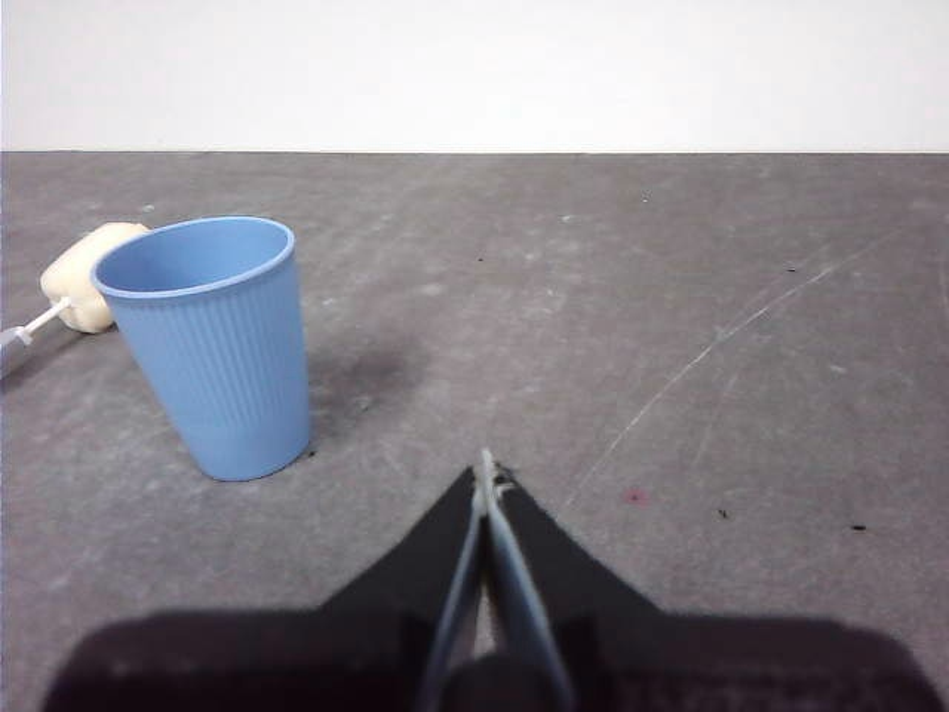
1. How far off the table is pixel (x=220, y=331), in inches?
3.4 in
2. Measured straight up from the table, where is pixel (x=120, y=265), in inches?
4.0 in
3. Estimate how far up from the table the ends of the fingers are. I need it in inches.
4.8 in
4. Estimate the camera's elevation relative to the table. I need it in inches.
8.5 in
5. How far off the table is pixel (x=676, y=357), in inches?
0.0 in
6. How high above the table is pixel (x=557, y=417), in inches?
0.0 in
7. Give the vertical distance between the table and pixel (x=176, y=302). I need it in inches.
4.0 in
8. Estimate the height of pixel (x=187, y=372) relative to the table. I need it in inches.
2.7 in
